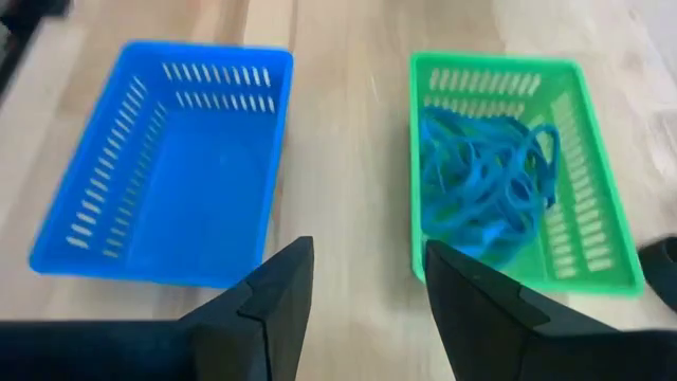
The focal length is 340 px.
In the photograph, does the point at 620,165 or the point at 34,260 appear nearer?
the point at 34,260

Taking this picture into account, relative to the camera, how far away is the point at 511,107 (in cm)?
25.3

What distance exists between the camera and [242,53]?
22.2cm

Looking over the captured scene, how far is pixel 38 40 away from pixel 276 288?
0.376 meters

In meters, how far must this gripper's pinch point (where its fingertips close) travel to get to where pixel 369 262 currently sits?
0.118

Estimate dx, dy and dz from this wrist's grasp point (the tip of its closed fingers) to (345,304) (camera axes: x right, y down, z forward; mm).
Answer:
(-6, 53, 103)

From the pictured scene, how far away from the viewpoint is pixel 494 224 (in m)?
0.200

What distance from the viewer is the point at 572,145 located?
21.5 cm

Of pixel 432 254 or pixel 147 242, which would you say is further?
pixel 147 242

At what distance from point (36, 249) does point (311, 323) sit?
0.485 ft

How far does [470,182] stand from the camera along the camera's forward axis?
208 millimetres

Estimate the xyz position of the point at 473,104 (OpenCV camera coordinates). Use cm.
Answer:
(10.0, -6.3, 25.2)

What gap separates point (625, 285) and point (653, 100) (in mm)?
205

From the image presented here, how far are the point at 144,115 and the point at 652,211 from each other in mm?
365

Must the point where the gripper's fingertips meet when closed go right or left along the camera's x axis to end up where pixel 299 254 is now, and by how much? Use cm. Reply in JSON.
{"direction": "left", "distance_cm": 2.0}

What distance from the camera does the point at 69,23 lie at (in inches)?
12.18

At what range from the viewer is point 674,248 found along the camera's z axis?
218mm

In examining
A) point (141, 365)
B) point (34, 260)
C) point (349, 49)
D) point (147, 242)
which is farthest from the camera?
point (349, 49)

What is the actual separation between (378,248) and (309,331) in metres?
0.068

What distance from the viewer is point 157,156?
0.248 m

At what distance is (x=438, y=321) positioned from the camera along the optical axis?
3.69 inches

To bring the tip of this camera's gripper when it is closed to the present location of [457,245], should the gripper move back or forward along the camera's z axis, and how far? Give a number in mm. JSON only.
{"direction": "forward", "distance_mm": 98}

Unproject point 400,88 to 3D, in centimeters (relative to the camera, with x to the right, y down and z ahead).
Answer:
(5.1, -8.4, 28.4)

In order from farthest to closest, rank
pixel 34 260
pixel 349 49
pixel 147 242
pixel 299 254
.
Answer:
pixel 349 49 → pixel 147 242 → pixel 34 260 → pixel 299 254

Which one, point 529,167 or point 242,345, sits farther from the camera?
point 529,167

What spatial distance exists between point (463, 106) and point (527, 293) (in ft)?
0.690

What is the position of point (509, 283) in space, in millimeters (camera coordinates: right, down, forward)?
(37, 20, 74)
